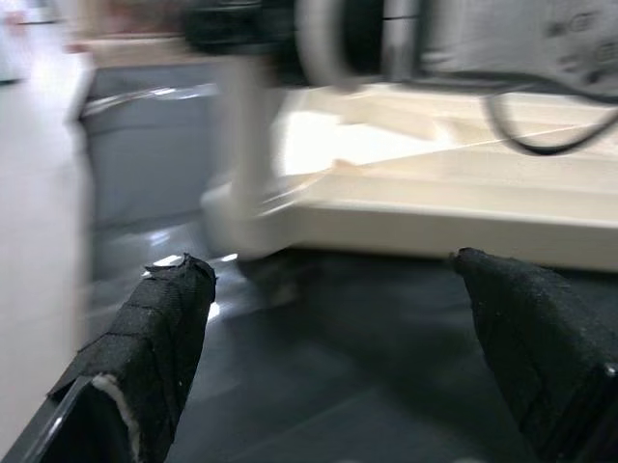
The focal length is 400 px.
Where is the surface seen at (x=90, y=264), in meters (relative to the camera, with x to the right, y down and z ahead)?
(-0.143, 0.020, 0.254)

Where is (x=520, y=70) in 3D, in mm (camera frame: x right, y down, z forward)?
(82, -64, 152)

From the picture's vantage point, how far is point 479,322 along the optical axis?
93 millimetres

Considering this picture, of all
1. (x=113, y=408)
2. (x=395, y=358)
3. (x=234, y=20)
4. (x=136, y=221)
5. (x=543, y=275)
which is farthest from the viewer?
(x=136, y=221)

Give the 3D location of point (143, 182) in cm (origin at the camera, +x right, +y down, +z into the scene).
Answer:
(-14.5, -4.4, 33.9)

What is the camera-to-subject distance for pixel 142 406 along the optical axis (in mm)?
66

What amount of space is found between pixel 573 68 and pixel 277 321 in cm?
17.8

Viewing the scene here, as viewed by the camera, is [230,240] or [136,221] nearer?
[230,240]

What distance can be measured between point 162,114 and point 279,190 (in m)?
0.33

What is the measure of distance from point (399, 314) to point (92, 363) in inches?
7.44

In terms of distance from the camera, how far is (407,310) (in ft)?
0.76

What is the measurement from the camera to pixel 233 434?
166 millimetres

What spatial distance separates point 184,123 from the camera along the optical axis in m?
0.45

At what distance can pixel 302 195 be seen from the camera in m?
0.22

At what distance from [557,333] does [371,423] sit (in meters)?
0.13

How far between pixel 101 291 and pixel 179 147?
0.21m

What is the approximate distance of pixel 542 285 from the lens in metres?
0.08

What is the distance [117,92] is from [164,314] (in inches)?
21.81

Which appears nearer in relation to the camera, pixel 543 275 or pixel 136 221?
pixel 543 275

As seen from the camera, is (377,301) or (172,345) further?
(377,301)

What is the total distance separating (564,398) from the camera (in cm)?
6.5

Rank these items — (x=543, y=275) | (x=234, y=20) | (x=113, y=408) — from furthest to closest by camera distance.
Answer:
1. (x=234, y=20)
2. (x=543, y=275)
3. (x=113, y=408)

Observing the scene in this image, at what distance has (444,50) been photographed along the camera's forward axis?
6.15 inches
